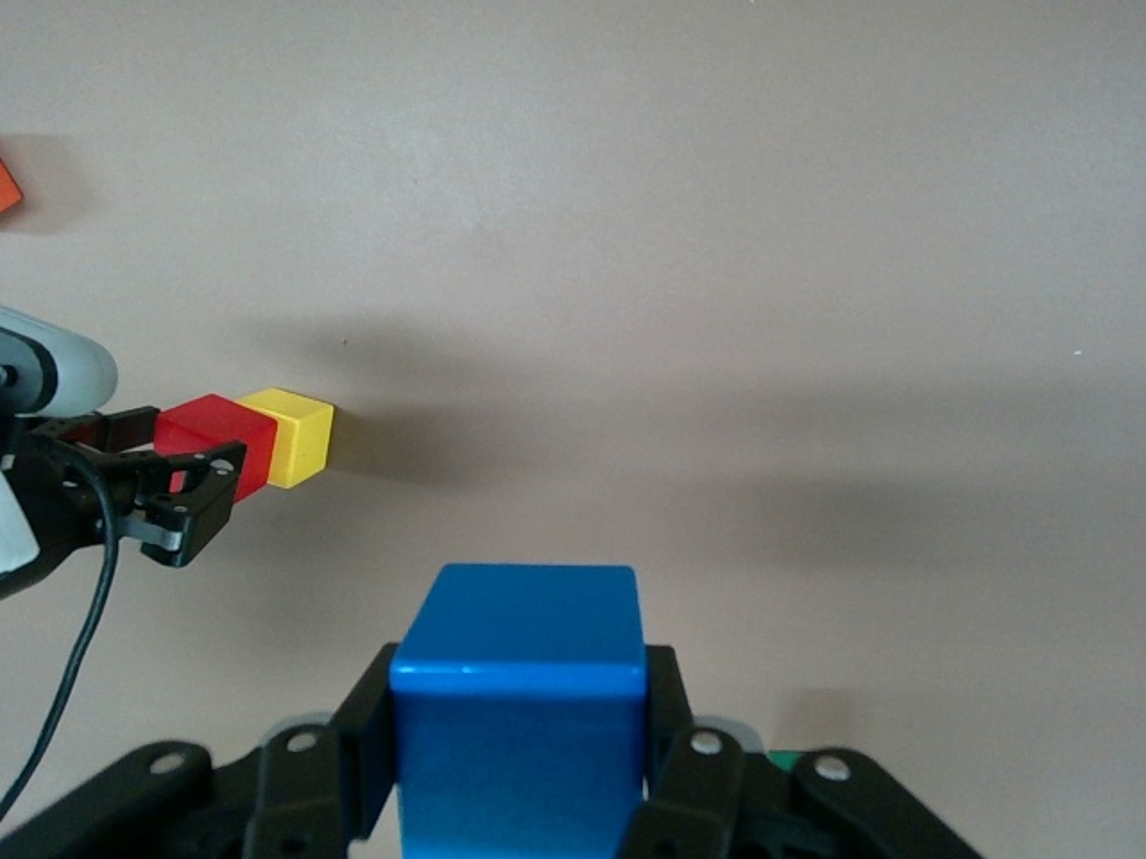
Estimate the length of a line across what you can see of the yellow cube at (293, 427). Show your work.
Actual span ≈ 6.6 cm
Opposite edges: (279, 389), (312, 475)
Apparent span = √((312 − 279)² + (475 − 389)²) = 92 px
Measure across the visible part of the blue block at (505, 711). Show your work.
Actual span ≈ 4.6 cm
Opposite edges: (396, 711), (643, 711)
Apparent span = 643 − 396 = 247 px
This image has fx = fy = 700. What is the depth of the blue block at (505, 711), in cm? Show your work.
Depth = focal length × actual span / apparent span = 700 × 4.6 / 247 = 13.0 cm
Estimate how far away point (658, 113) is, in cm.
42.1
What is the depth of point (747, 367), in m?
0.450
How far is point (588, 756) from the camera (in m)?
0.129
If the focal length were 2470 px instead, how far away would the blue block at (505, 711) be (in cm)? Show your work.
Depth = focal length × actual span / apparent span = 2470 × 4.6 / 247 = 46.0 cm
